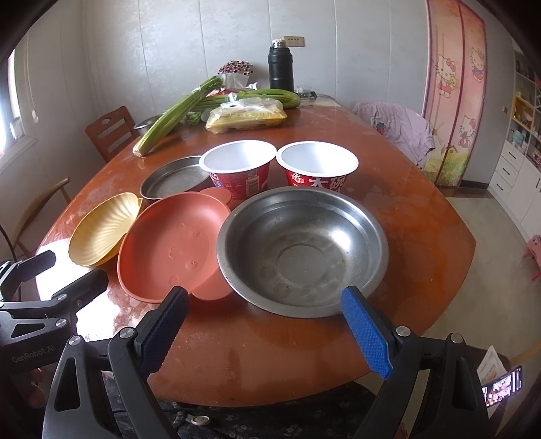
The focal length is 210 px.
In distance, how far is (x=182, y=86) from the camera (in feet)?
3.233

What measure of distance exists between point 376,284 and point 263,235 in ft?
0.398

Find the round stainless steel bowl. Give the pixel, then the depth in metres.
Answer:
(301,252), 0.210 metres

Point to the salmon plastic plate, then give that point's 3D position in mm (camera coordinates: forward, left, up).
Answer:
[176,250], at (219, 102, -22)

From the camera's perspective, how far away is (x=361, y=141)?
16.84 inches

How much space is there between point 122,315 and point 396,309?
271 millimetres

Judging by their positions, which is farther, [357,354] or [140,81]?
[140,81]

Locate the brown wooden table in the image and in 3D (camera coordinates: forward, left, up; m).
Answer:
(257,358), at (0.141, 0.007, -0.099)

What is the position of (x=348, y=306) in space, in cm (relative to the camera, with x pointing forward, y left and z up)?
(10.0, -4.4, -4.0)

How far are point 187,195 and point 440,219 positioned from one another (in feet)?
1.193

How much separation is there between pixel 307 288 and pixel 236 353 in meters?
0.085

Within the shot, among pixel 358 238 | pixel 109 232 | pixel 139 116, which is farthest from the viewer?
pixel 139 116

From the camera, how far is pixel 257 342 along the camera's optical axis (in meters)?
0.150

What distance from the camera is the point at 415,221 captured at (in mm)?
234

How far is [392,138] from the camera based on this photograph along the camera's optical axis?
3.586ft

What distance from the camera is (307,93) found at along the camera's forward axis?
0.852 meters

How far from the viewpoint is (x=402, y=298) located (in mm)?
163

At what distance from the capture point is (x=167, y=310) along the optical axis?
0.279ft

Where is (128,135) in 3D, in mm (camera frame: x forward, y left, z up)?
(1082, 937, 648)

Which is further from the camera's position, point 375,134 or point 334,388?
point 375,134
